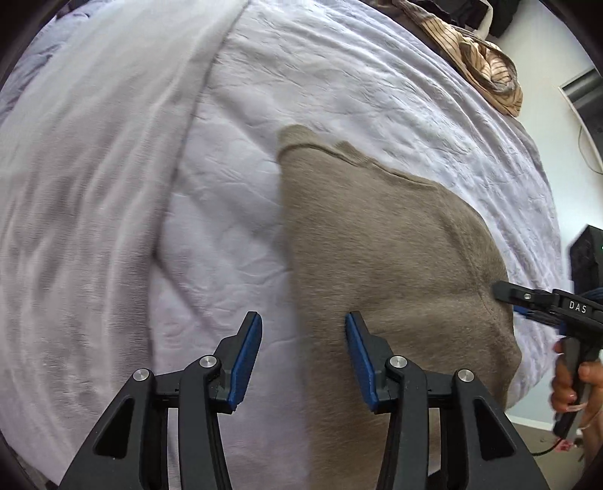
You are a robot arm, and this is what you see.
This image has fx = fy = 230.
### Say the depth of the bed at (377, 87). [centimetres] No need to be exact.
26

